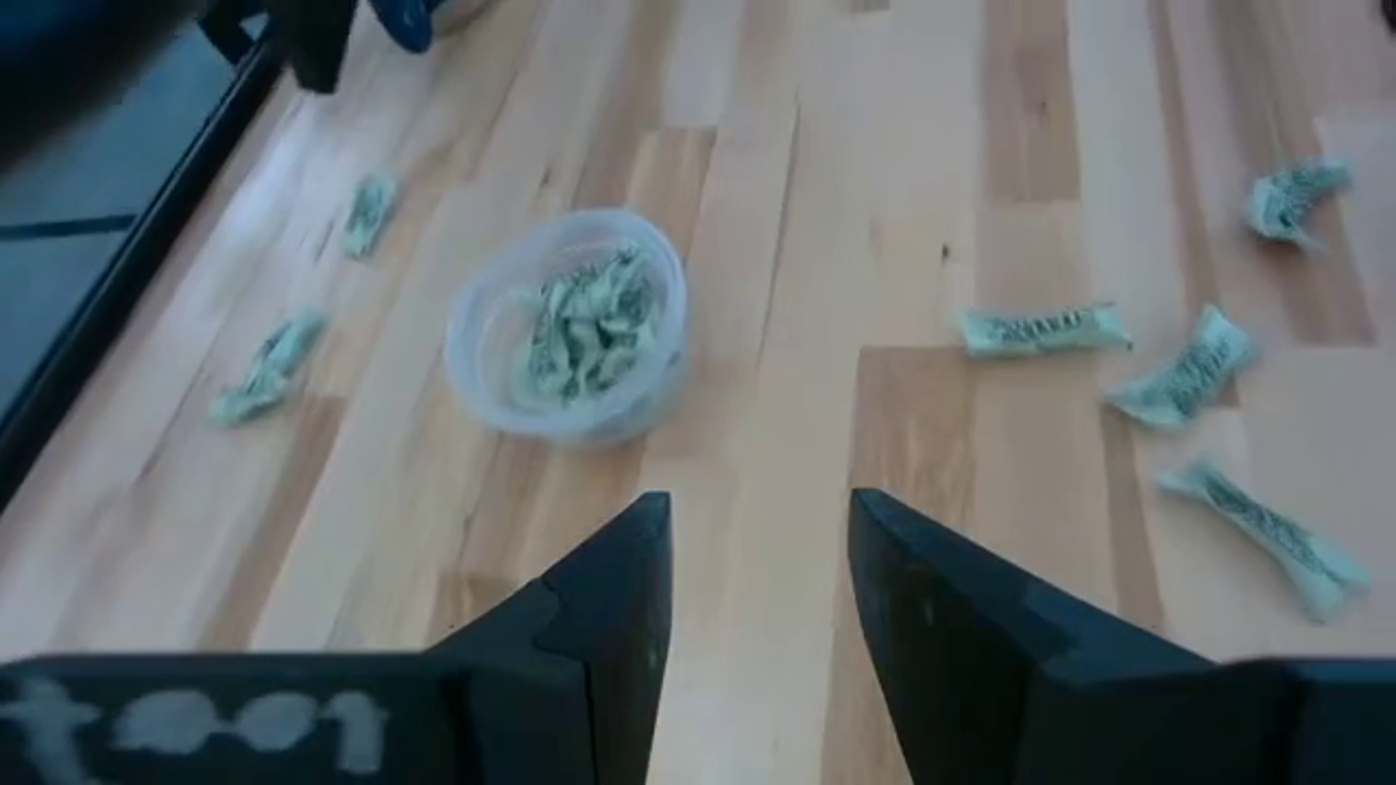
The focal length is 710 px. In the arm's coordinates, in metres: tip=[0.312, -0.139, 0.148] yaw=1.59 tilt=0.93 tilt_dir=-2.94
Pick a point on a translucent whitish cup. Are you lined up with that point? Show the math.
Translucent whitish cup: pixel (570, 243)
Spot straight below the gripper: (844, 694)
Error right in the picture ≈ -0.098 m
Error up in the picture ≈ 0.185 m
Picture right, in the arm's axes = (cos(yaw), sin(yaw)) = (cos(1.59), sin(1.59)) = (-0.019, 1.000)
Picture up, in the arm's axes = (-sin(yaw), cos(yaw)) = (-1.000, -0.019)
Move = error right × picture right + error up × picture up = -0.098 × (-0.019, 1.000) + 0.185 × (-1.000, -0.019) = (-0.183, -0.102) m
Target = tip + move = (0.312, -0.139) + (-0.183, -0.102) = (0.129, -0.241) m
Distance to move = √((-0.183)² + (-0.102)²) = 0.210 m
Lined up (within 0.02 m)? 0.210 ≥ 0.02, so no
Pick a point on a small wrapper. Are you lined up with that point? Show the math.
Small wrapper: pixel (1325, 574)
Spot straight below the gripper: (844, 694)
Error right in the picture ≈ 0.149 m
Error up in the picture ≈ 0.026 m
Picture right, in the arm's axes = (cos(yaw), sin(yaw)) = (cos(1.59), sin(1.59)) = (-0.019, 1.000)
Picture up, in the arm's axes = (-sin(yaw), cos(yaw)) = (-1.000, -0.019)
Move = error right × picture right + error up × picture up = 0.149 × (-0.019, 1.000) + 0.026 × (-1.000, -0.019) = (-0.029, 0.149) m
Target = tip + move = (0.312, -0.139) + (-0.029, 0.149) = (0.283, 0.010) m
Distance to move = √((-0.029)² + 0.149²) = 0.152 m
Lined up (within 0.02 m)? 0.152 ≥ 0.02, so no
